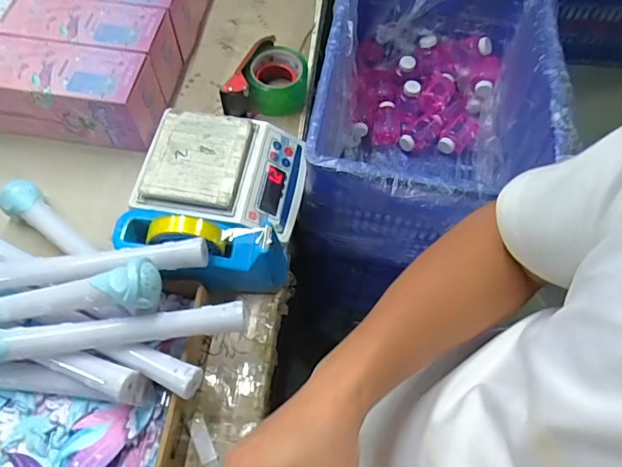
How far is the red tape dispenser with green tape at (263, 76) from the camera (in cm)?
74.2
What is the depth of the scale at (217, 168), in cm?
65.4
